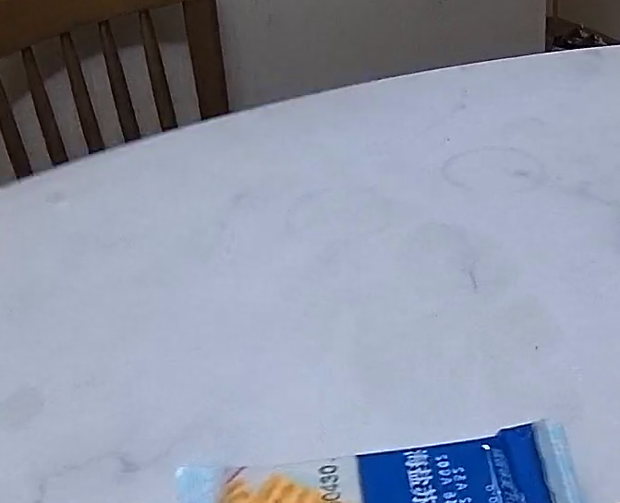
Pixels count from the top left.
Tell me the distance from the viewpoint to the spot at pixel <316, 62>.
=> 1047 millimetres.
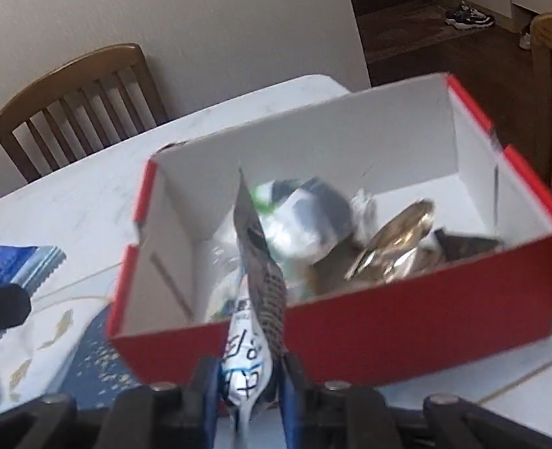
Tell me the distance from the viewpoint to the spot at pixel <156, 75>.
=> 1303 millimetres.
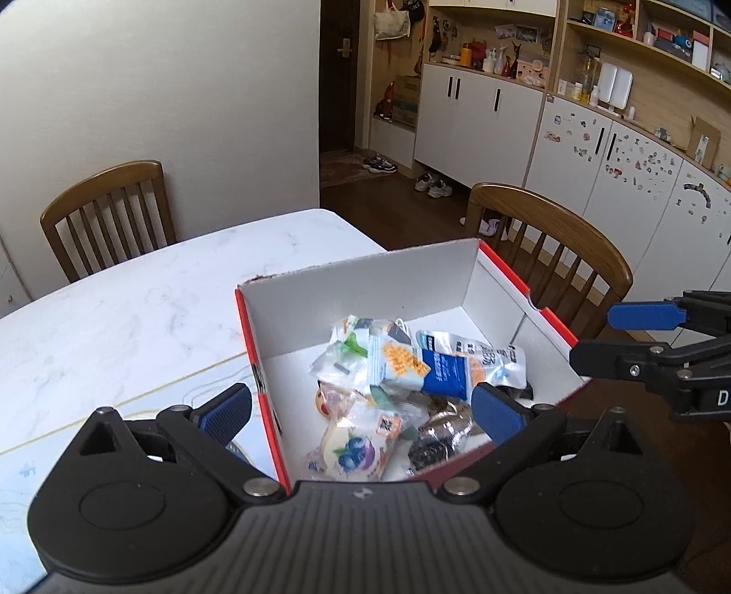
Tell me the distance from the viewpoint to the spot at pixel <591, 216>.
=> 1459 millimetres.
